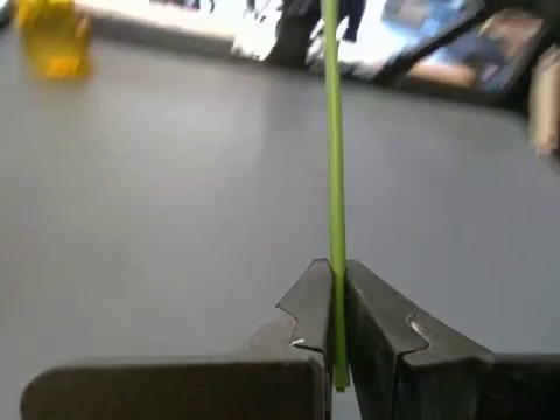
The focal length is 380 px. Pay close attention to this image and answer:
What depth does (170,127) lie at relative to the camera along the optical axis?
1.251 feet

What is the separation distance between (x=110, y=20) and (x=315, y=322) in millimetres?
589

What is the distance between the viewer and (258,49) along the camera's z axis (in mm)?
543

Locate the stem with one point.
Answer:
(334, 210)

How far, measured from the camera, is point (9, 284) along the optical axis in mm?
228

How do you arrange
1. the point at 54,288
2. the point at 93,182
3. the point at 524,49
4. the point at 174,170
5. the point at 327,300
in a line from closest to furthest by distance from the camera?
the point at 327,300
the point at 54,288
the point at 93,182
the point at 174,170
the point at 524,49

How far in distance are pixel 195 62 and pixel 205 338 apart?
400mm

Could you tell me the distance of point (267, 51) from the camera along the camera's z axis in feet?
1.783

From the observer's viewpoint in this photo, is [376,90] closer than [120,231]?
No

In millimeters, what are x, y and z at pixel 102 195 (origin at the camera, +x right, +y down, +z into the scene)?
(-135, -11, 295)

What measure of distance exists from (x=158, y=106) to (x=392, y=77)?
0.349 m

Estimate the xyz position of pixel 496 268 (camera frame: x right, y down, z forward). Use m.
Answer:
(0.181, 0.049, 0.304)

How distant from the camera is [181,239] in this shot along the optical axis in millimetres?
275

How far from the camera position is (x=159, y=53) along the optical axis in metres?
0.511

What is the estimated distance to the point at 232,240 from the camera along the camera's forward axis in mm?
281

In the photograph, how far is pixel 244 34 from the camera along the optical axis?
1.865ft

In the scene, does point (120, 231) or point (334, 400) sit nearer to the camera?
point (334, 400)

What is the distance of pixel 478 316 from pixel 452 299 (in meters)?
0.021
